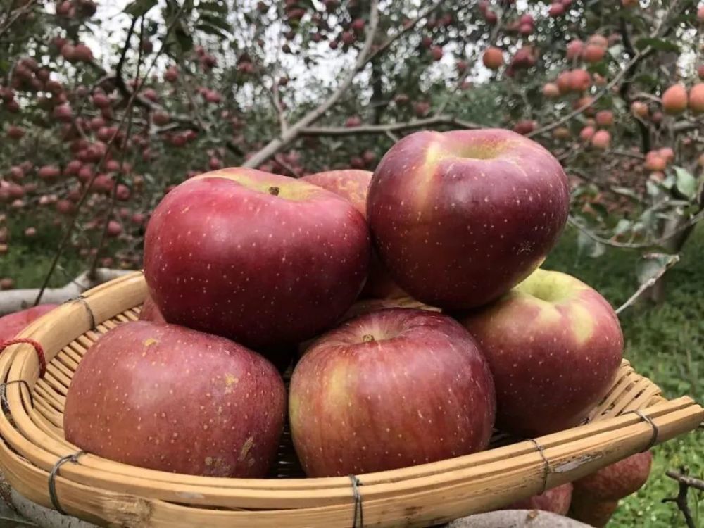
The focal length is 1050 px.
Set the gripper width for the apple near 254,257: how wide is it?
3.4 inches.
What distance separates the apple near 254,257 from the camera?
15.5 inches.
